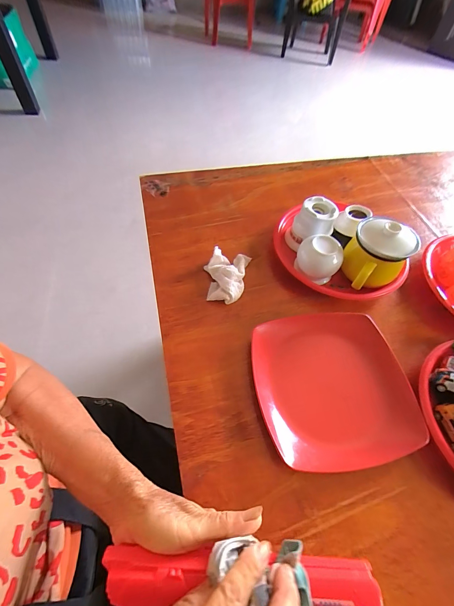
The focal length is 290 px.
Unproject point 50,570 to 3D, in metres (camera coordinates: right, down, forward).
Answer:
(-0.165, 0.250, 0.273)

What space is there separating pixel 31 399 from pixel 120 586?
0.175 metres

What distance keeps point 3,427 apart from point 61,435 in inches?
1.82

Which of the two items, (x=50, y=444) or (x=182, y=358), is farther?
(x=182, y=358)

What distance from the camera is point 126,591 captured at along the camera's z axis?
0.211m

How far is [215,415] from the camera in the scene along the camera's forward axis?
382 mm

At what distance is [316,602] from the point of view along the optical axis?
212mm

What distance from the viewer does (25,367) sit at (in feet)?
0.987

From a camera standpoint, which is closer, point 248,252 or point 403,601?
point 403,601

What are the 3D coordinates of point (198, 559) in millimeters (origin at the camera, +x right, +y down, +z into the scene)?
(-22, 194, 221)

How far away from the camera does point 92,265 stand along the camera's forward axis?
1282 millimetres

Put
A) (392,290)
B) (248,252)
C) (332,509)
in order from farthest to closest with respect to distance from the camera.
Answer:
(248,252) > (392,290) > (332,509)

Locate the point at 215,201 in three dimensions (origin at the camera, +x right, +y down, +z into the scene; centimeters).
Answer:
(-2.4, -21.7, 62.4)

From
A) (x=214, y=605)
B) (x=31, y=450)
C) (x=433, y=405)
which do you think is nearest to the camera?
(x=214, y=605)

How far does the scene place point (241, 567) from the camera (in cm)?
20.2

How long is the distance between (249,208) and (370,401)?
0.431 meters

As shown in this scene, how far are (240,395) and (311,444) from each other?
0.105 metres

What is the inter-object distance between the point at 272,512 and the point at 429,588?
0.172m

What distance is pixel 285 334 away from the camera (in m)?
0.435

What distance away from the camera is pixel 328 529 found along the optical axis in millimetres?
324

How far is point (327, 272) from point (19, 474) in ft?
1.508

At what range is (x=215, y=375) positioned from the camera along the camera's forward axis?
1.351 ft

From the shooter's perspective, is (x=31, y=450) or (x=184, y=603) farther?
(x=31, y=450)
